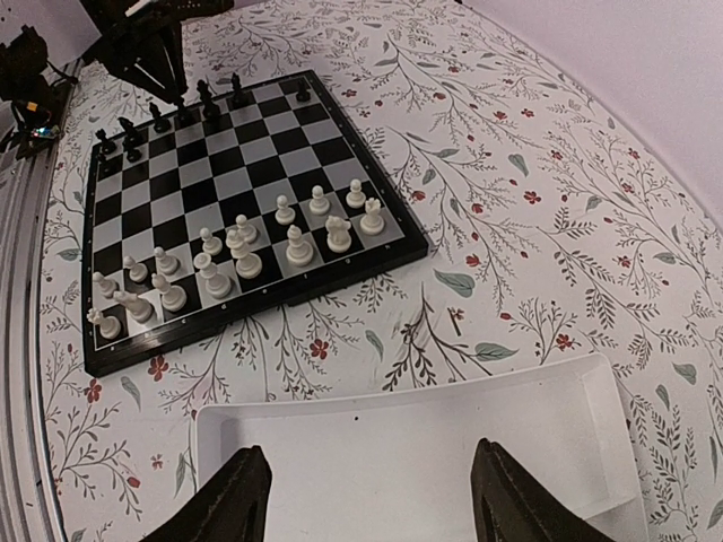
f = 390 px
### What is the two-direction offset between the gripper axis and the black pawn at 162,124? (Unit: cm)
In the tool frame, pointing the fingers straight at the black pawn at 162,124 calls for a shift of 21.8 centimetres left and 7.5 centimetres up.

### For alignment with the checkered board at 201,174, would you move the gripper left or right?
My answer: left.

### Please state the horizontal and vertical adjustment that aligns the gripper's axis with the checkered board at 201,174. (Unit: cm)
To center the checkered board at 201,174 on the tool axis, the gripper moves 14.8 centimetres left and 2.7 centimetres up.

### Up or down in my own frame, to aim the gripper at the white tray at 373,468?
For pointing at the white tray at 373,468, the required vertical shift in the gripper's frame is down.

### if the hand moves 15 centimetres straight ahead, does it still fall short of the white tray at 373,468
No

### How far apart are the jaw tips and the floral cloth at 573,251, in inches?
I'd put it at 11.2 inches.

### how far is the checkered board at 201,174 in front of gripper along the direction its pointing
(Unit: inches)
Estimated 10.6 inches.

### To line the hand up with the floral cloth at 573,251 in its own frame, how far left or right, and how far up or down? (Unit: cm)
To line the gripper up with the floral cloth at 573,251 in its own frame, it should move 18.3 centimetres right and 2.8 centimetres down.

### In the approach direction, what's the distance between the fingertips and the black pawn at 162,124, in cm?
About 33.1 centimetres.

